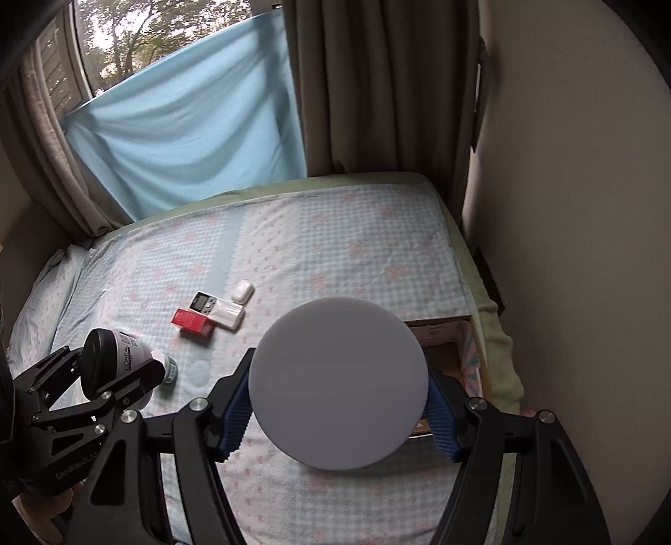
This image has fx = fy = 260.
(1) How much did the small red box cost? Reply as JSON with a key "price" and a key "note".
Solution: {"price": null, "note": "can't tell the price from the photo"}
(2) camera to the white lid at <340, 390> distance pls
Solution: about 8.6 cm
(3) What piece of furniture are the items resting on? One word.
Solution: Bed
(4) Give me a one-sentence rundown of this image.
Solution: A gripper with black fingers holds a round pale disc over a bed with a patterned cover, with a few small items and an open box on it, beside a curtained window.
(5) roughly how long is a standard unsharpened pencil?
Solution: About 19 cm
